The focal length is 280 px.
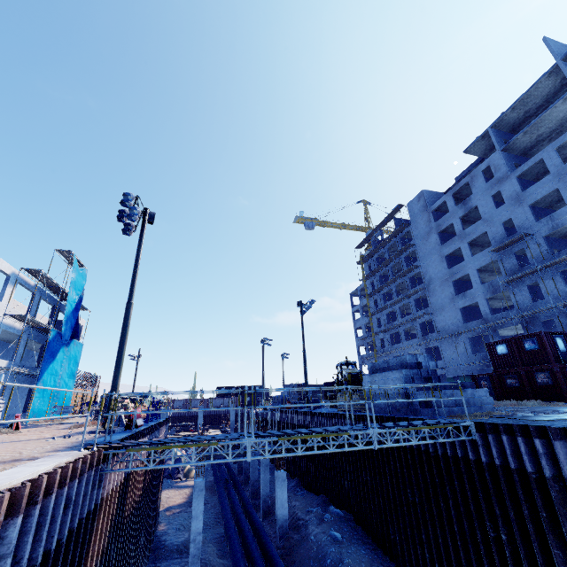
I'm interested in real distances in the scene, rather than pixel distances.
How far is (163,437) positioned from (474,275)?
128 feet

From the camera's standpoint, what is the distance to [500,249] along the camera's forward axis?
33.1 meters

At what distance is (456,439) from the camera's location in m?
9.72

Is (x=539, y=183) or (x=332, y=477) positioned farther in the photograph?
(x=539, y=183)

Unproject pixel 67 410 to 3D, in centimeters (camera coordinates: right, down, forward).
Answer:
(-1657, 977, 2178)

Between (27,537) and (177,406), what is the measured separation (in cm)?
6959

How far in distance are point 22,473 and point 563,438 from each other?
12.3 m

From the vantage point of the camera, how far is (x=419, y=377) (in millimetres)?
15102

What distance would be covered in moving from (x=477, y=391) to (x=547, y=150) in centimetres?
3055

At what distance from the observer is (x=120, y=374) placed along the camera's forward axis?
12.9 meters

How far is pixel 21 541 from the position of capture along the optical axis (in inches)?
159

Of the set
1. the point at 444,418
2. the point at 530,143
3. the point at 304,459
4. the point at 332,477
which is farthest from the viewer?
the point at 530,143

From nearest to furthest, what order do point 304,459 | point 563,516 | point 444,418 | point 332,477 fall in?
point 563,516
point 444,418
point 332,477
point 304,459

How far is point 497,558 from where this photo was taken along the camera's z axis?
29.6ft

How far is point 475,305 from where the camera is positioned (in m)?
39.3

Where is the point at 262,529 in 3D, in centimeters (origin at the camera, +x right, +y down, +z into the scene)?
(-123, 1458, 1681)

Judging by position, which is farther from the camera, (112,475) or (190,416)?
(190,416)

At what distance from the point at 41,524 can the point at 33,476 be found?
0.73 m

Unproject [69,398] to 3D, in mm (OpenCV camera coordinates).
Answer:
(-23077, 12375, 30578)

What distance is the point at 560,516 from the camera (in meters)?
7.57

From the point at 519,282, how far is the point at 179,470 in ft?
144

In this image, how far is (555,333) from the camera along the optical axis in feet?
73.7

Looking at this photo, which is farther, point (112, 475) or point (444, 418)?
point (444, 418)
